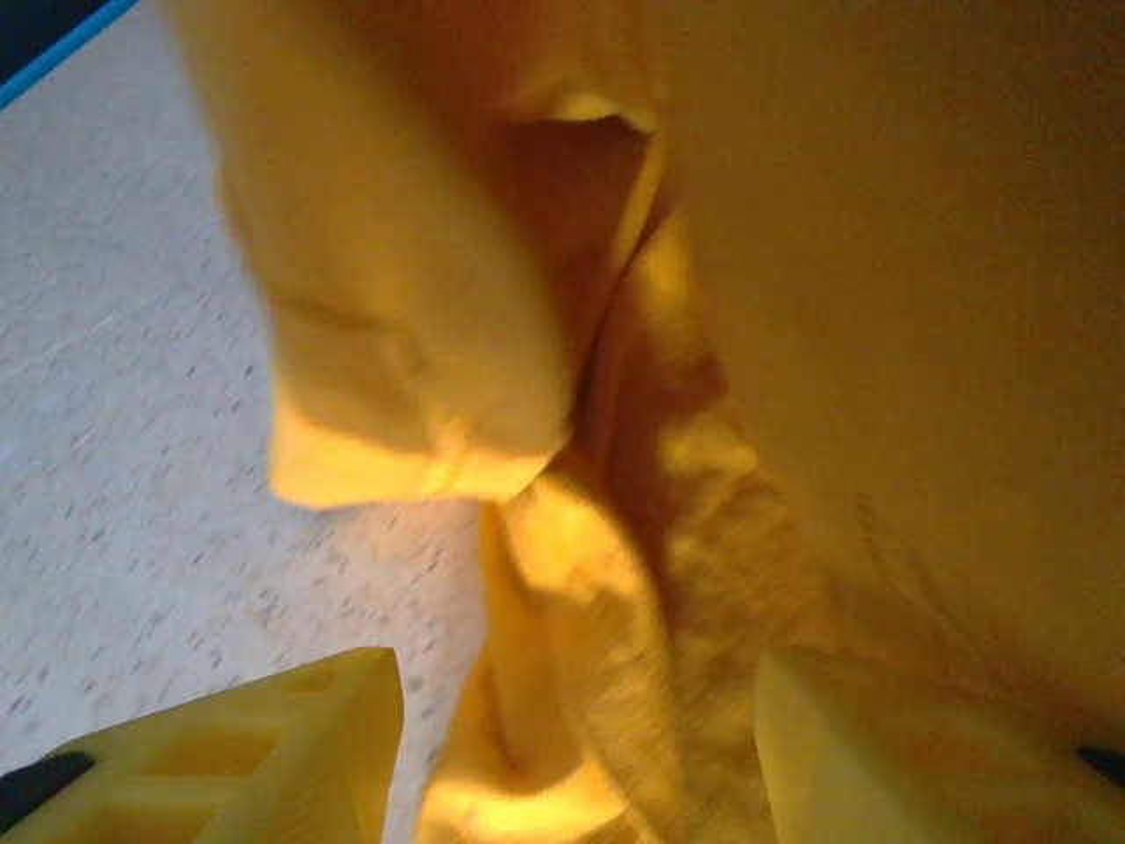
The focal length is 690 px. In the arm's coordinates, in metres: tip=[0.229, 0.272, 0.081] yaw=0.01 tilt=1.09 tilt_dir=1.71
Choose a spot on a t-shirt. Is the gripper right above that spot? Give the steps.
T-shirt: at (598, 581)
Going straight down, the gripper lands at: (653, 765)
Offset right in the picture ≈ -0.010 m
Offset up in the picture ≈ 0.039 m
Picture right, in the arm's axes = (cos(yaw), sin(yaw)) = (cos(0.01), sin(0.01)) = (1.000, 0.010)
Picture up, in the arm's axes = (-sin(yaw), cos(yaw)) = (-0.010, 1.000)
Move = offset right × picture right + offset up × picture up = -0.010 × (1.000, 0.010) + 0.039 × (-0.010, 1.000) = (-0.010, 0.039) m
Goal = tip + move = (0.229, 0.272) + (-0.010, 0.039) = (0.219, 0.311) m
Length of the move = √((-0.010)² + 0.039²) = 0.040 m
Lined up (within 0.02 m)? 0.040 ≥ 0.02, so no
